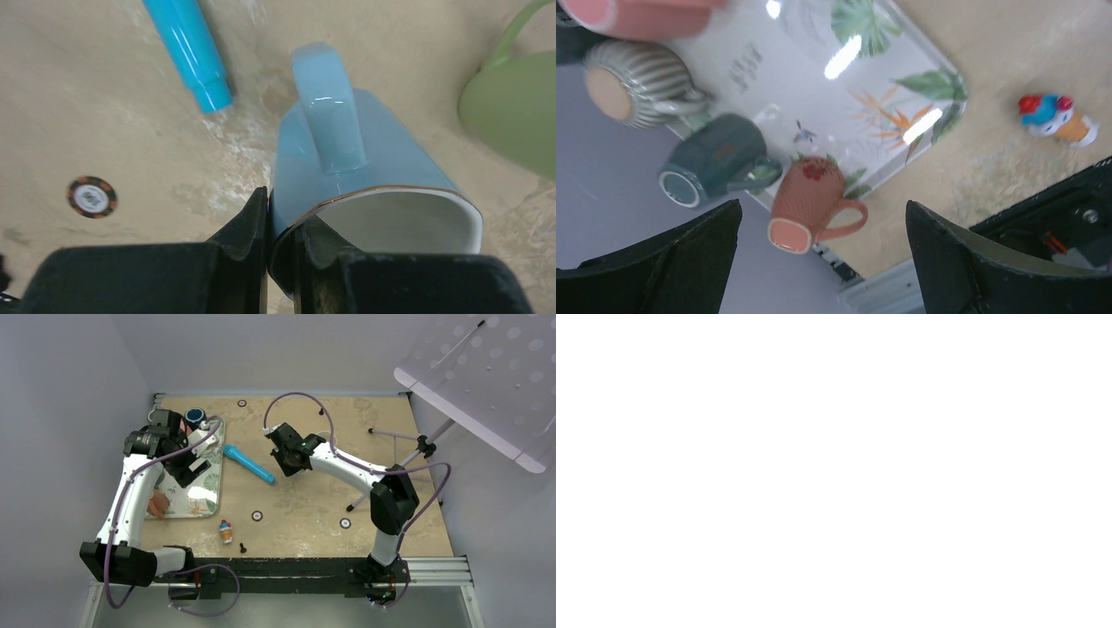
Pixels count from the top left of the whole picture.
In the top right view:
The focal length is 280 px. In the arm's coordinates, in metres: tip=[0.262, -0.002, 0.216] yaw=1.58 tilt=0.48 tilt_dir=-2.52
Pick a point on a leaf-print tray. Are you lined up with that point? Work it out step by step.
Leaf-print tray: at (923, 72)
Going straight down, the gripper lands at: (880, 108)
Error right in the image ≈ 0.041 m
Error up in the image ≈ 0.042 m
Image right, in the arm's axes = (cos(yaw), sin(yaw)) = (cos(1.58), sin(1.58)) = (-0.009, 1.000)
Image up, in the arm's axes = (-sin(yaw), cos(yaw)) = (-1.000, -0.009)
Move = error right × image right + error up × image up = 0.041 × (-0.009, 1.000) + 0.042 × (-1.000, -0.009) = (-0.042, 0.041) m
New position = tip + move = (0.262, -0.002) + (-0.042, 0.041) = (0.220, 0.039) m
Length of the move = √((-0.042)² + 0.041²) = 0.059 m
Lined up (within 0.02 m)? 0.059 ≥ 0.02, so no
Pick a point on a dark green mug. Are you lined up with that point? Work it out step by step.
Dark green mug: at (713, 157)
Going straight down, the gripper lands at: (880, 108)
Error right in the image ≈ -0.162 m
Error up in the image ≈ -0.046 m
Image right, in the arm's axes = (cos(yaw), sin(yaw)) = (cos(1.58), sin(1.58)) = (-0.009, 1.000)
Image up, in the arm's axes = (-sin(yaw), cos(yaw)) = (-1.000, -0.009)
Move = error right × image right + error up × image up = -0.162 × (-0.009, 1.000) + (-0.046) × (-1.000, -0.009) = (0.047, -0.162) m
New position = tip + move = (0.262, -0.002) + (0.047, -0.162) = (0.309, -0.164) m
Length of the move = √(0.047² + (-0.162)²) = 0.169 m
Lined up (within 0.02 m)? 0.169 ≥ 0.02, so no
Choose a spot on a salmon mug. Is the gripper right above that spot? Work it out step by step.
Salmon mug: at (808, 202)
Going straight down, the gripper lands at: (880, 108)
Error right in the image ≈ -0.060 m
Error up in the image ≈ -0.092 m
Image right, in the arm's axes = (cos(yaw), sin(yaw)) = (cos(1.58), sin(1.58)) = (-0.009, 1.000)
Image up, in the arm's axes = (-sin(yaw), cos(yaw)) = (-1.000, -0.009)
Move = error right × image right + error up × image up = -0.060 × (-0.009, 1.000) + (-0.092) × (-1.000, -0.009) = (0.093, -0.059) m
New position = tip + move = (0.262, -0.002) + (0.093, -0.059) = (0.355, -0.061) m
Length of the move = √(0.093² + (-0.059)²) = 0.110 m
Lined up (within 0.02 m)? 0.110 ≥ 0.02, so no
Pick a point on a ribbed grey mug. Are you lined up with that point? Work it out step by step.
Ribbed grey mug: at (635, 85)
Going straight down, the gripper lands at: (880, 108)
Error right in the image ≈ -0.246 m
Error up in the image ≈ 0.026 m
Image right, in the arm's axes = (cos(yaw), sin(yaw)) = (cos(1.58), sin(1.58)) = (-0.009, 1.000)
Image up, in the arm's axes = (-sin(yaw), cos(yaw)) = (-1.000, -0.009)
Move = error right × image right + error up × image up = -0.246 × (-0.009, 1.000) + 0.026 × (-1.000, -0.009) = (-0.024, -0.246) m
New position = tip + move = (0.262, -0.002) + (-0.024, -0.246) = (0.238, -0.248) m
Length of the move = √((-0.024)² + (-0.246)²) = 0.247 m
Lined up (within 0.02 m)? 0.247 ≥ 0.02, so no
